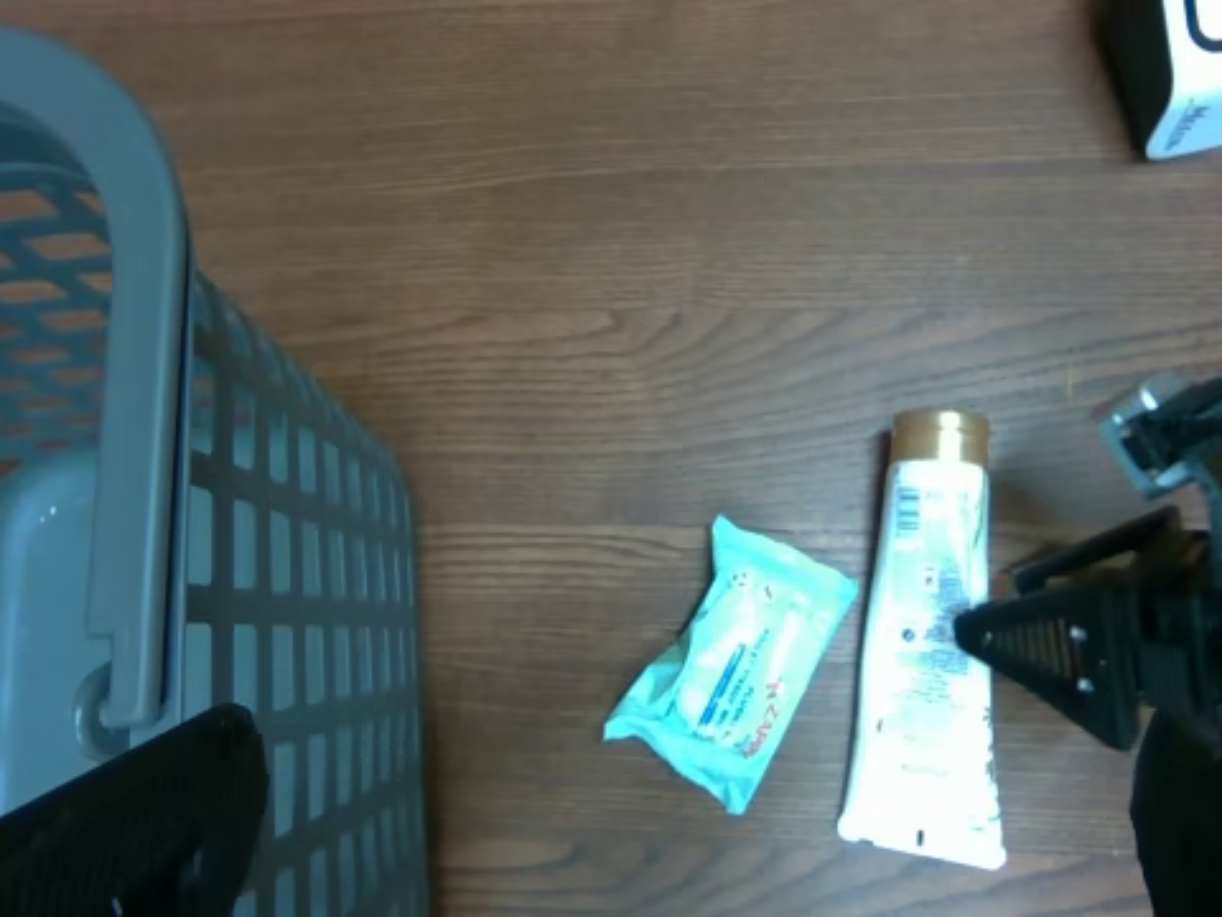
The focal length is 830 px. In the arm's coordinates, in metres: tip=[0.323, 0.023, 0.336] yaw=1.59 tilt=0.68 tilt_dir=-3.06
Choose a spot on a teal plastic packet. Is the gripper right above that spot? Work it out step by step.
Teal plastic packet: pixel (709, 704)
Spot straight below the gripper: (711, 674)
Offset right in the picture ≈ -0.001 m
Offset up in the picture ≈ -0.014 m
Picture right, in the arm's axes = (cos(yaw), sin(yaw)) = (cos(1.59), sin(1.59)) = (-0.019, 1.000)
Picture up, in the arm's axes = (-sin(yaw), cos(yaw)) = (-1.000, -0.019)
Move = offset right * picture right + offset up * picture up = -0.001 * (-0.019, 1.000) + (-0.014) * (-1.000, -0.019) = (0.014, -0.001) m
Goal = tip + move = (0.323, 0.023) + (0.014, -0.001) = (0.337, 0.022) m
Length of the move = sqrt(0.014^2 + (-0.001)^2) = 0.014 m
Lined up (within 0.02 m)? 0.014 < 0.02, so yes
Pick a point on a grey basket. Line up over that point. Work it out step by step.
Grey basket: pixel (141, 564)
Spot straight below the gripper: (711, 674)
Offset right in the picture ≈ -0.114 m
Offset up in the picture ≈ 0.027 m
Picture right, in the arm's axes = (cos(yaw), sin(yaw)) = (cos(1.59), sin(1.59)) = (-0.019, 1.000)
Picture up, in the arm's axes = (-sin(yaw), cos(yaw)) = (-1.000, -0.019)
Move = offset right * picture right + offset up * picture up = -0.114 * (-0.019, 1.000) + 0.027 * (-1.000, -0.019) = (-0.025, -0.115) m
Goal = tip + move = (0.323, 0.023) + (-0.025, -0.115) = (0.298, -0.092) m
Length of the move = sqrt((-0.025)^2 + (-0.115)^2) = 0.118 m
Already lined up (within 0.02 m)? 0.118 >= 0.02, so no
